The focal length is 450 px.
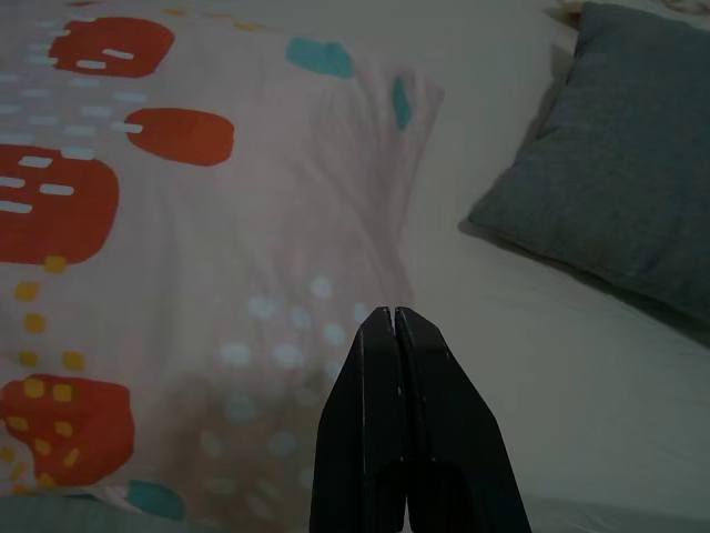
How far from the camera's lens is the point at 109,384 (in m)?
0.214

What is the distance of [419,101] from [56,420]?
1.240ft

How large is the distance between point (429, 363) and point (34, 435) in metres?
0.228

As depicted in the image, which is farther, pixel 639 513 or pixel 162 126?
pixel 639 513

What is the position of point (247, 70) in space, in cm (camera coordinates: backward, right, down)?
(-30.0, -6.9, -13.0)

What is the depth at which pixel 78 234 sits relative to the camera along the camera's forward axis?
0.224m

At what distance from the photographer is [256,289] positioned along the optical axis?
231mm

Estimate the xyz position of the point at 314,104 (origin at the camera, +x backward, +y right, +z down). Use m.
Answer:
(-0.300, -0.025, -0.107)

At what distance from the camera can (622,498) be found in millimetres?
338

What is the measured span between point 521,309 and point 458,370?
0.353 metres

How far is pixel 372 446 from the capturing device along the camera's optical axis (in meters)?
0.068

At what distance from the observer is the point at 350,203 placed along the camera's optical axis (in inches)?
11.03

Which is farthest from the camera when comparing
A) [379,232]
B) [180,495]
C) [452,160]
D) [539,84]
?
[539,84]

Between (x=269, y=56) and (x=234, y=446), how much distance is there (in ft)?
0.838

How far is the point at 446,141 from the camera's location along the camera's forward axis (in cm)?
50.6

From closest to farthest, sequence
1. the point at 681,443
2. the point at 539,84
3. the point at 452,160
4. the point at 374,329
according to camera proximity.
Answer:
the point at 374,329 → the point at 681,443 → the point at 452,160 → the point at 539,84

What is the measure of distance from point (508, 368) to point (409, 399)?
12.92 inches

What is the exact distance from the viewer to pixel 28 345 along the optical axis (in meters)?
0.215

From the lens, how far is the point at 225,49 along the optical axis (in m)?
0.308

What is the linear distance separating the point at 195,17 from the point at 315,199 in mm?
184

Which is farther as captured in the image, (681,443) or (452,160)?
(452,160)

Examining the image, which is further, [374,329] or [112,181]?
[112,181]

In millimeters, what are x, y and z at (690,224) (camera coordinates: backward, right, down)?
(-355, 269, -33)
